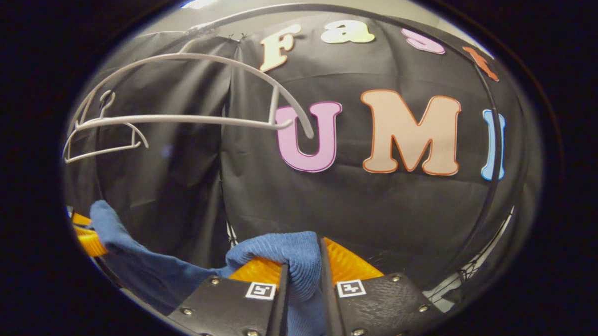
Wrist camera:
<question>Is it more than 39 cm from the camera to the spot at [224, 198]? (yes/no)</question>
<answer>Yes</answer>
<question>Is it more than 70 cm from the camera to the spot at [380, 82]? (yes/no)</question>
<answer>No</answer>
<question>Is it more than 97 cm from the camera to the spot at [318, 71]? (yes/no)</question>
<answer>No</answer>
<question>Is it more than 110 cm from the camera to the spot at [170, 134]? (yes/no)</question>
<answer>No</answer>
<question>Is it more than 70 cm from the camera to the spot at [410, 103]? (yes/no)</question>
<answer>No</answer>
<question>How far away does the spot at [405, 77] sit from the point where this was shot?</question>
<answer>14.3 in</answer>
